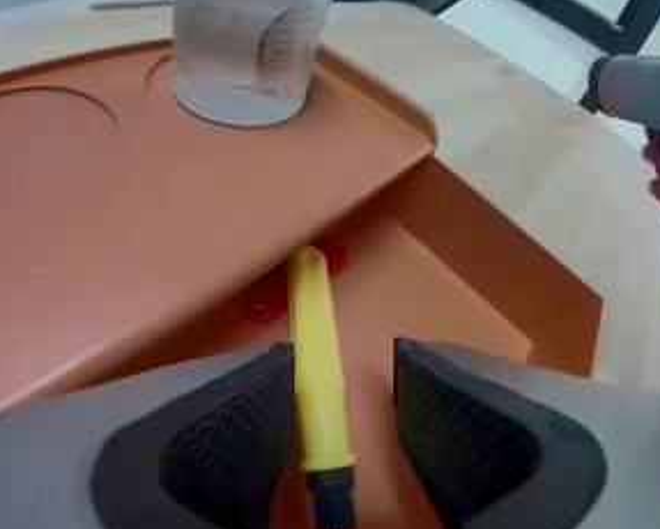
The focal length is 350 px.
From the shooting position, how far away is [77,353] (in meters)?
0.077

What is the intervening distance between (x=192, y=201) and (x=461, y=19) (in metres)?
1.515

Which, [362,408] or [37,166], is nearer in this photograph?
[37,166]

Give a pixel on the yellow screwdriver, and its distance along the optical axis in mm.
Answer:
(316, 376), 130 mm

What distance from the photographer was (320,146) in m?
0.144

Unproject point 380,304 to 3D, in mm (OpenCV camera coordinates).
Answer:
(26, 21, 185)

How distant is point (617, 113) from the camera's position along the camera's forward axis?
9.7cm

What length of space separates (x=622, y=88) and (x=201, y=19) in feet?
0.503

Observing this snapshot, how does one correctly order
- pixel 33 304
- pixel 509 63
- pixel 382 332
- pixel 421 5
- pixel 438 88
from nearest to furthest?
1. pixel 33 304
2. pixel 382 332
3. pixel 438 88
4. pixel 509 63
5. pixel 421 5

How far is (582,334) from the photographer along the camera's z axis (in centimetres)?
15.2

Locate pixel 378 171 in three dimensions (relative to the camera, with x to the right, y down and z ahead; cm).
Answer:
(2.1, -4.0, 14.6)

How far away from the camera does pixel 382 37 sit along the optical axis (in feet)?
1.511

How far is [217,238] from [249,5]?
0.258ft

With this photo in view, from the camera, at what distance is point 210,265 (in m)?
0.101

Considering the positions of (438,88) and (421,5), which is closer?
(438,88)

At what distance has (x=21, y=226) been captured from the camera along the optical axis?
85mm

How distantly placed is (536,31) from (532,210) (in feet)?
3.882

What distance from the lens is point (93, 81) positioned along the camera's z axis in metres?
0.123
